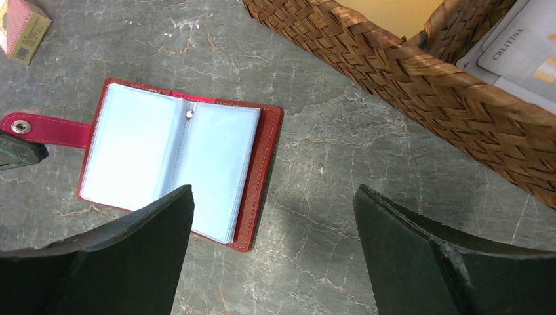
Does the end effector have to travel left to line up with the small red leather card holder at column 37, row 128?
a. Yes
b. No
a. Yes
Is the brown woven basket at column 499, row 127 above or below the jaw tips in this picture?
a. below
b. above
b. above
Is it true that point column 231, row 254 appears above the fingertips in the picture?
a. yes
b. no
b. no
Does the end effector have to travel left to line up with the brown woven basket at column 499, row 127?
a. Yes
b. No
b. No
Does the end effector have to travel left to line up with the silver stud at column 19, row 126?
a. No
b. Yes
b. Yes
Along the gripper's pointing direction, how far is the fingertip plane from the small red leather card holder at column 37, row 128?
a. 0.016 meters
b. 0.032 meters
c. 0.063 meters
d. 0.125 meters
c. 0.063 meters
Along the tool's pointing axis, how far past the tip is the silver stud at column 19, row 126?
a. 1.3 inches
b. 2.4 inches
b. 2.4 inches
